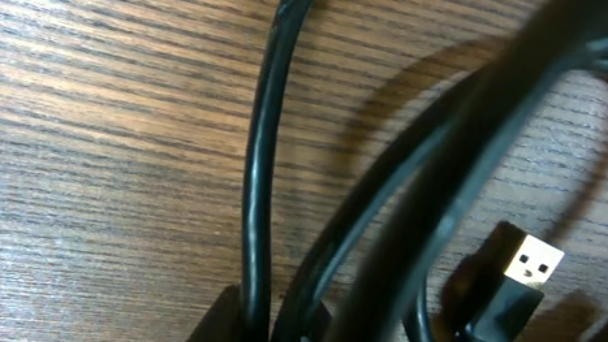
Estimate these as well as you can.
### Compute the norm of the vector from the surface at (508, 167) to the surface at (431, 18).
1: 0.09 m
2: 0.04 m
2: 0.04 m

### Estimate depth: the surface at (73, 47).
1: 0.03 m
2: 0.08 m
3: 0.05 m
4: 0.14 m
2: 0.08 m

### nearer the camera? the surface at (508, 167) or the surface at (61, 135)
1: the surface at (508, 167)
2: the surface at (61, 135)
2: the surface at (61, 135)

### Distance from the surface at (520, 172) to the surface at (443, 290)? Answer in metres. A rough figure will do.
0.04 m

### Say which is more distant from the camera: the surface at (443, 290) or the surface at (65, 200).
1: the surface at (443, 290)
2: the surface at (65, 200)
1: the surface at (443, 290)

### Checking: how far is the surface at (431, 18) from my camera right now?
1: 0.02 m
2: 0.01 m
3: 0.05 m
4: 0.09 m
4: 0.09 m

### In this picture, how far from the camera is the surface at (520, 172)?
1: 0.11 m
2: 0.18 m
1: 0.11 m

